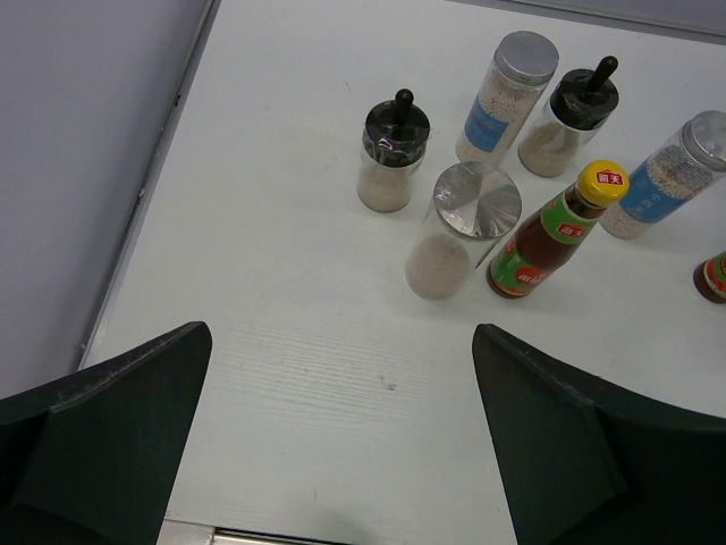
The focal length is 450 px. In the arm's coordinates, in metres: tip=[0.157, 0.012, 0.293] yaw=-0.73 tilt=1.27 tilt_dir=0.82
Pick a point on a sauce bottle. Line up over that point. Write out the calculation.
Sauce bottle: at (546, 241)
Going straight down, the gripper lands at: (330, 412)
Error right in the image ≈ 0.171 m
Error up in the image ≈ 0.126 m
Image right, in the arm's axes = (cos(yaw), sin(yaw)) = (cos(-0.73), sin(-0.73)) = (0.745, -0.667)
Image up, in the arm's axes = (-sin(yaw), cos(yaw)) = (0.667, 0.745)
Move = error right · image right + error up · image up = 0.171 · (0.745, -0.667) + 0.126 · (0.667, 0.745) = (0.211, -0.020) m
Target = tip + move = (0.157, 0.012) + (0.211, -0.020) = (0.368, -0.008) m
Length of the move = √(0.211² + (-0.020)²) = 0.212 m
Lined up before moving (within 0.02 m)? 0.212 ≥ 0.02, so no
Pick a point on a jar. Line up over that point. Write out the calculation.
Jar: at (474, 207)
Going straight down, the gripper lands at: (330, 412)
Error right in the image ≈ 0.101 m
Error up in the image ≈ 0.135 m
Image right, in the arm's axes = (cos(yaw), sin(yaw)) = (cos(-0.73), sin(-0.73)) = (0.745, -0.667)
Image up, in the arm's axes = (-sin(yaw), cos(yaw)) = (0.667, 0.745)
Move = error right · image right + error up · image up = 0.101 · (0.745, -0.667) + 0.135 · (0.667, 0.745) = (0.165, 0.033) m
Target = tip + move = (0.157, 0.012) + (0.165, 0.033) = (0.322, 0.045) m
Length of the move = √(0.165² + 0.033²) = 0.168 m
Lined up before moving (within 0.02 m)? 0.168 ≥ 0.02, so no
